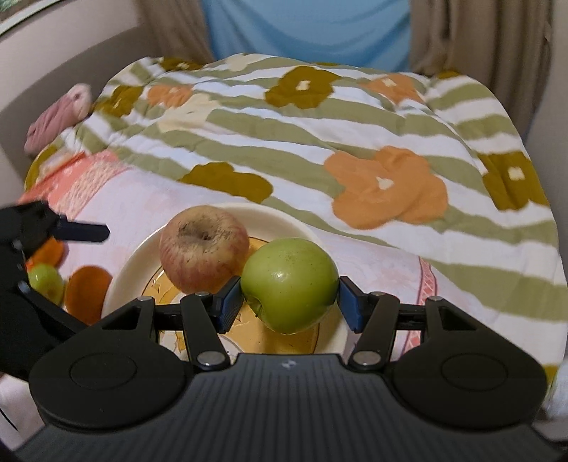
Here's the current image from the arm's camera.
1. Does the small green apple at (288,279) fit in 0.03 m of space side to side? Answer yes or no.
No.
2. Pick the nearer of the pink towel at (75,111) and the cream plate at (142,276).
The cream plate.
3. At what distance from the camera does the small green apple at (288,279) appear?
4.7 in.
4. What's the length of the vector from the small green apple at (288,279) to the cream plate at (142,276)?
6.8 in.
